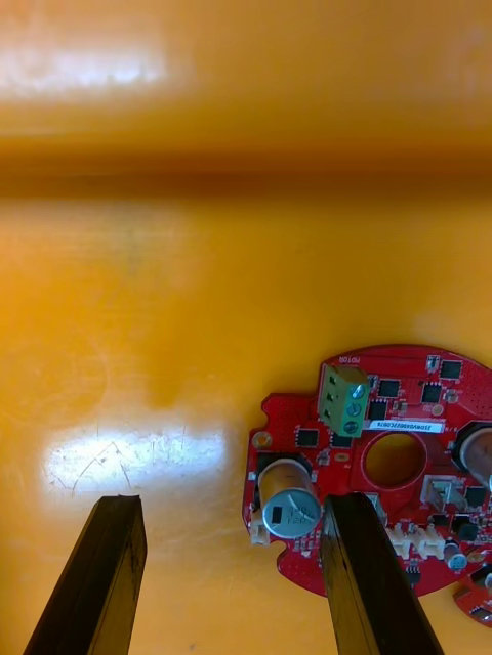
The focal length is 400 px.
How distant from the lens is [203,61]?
94 millimetres

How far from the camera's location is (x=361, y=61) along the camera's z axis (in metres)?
0.09

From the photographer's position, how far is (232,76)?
3.73 inches

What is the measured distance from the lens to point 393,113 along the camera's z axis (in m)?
0.10

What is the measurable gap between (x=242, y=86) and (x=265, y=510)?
0.356 ft

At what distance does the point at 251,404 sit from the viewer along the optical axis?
0.409 feet

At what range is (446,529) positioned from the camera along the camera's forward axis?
0.430ft

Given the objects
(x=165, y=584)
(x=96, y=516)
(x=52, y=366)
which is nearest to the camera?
(x=96, y=516)

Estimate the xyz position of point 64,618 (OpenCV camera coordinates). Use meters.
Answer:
(-0.031, 0.054, 0.071)

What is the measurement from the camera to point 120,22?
0.09 m

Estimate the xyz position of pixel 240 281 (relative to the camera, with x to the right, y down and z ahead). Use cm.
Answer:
(0.1, -1.0, 11.1)

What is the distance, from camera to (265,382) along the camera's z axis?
12.2 cm

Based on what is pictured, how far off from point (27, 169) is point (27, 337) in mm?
46

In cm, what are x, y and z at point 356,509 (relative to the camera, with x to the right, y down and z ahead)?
(2.8, 4.6, 9.5)

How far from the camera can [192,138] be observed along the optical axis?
9.9 cm

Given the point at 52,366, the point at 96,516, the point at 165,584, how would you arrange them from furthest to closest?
the point at 165,584, the point at 52,366, the point at 96,516

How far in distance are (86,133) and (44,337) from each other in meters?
0.06

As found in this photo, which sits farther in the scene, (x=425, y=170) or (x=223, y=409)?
(x=223, y=409)

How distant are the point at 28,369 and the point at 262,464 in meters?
0.08

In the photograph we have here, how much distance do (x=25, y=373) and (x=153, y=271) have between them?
51 millimetres

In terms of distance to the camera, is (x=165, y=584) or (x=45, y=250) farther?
(x=165, y=584)

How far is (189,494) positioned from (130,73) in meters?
0.13
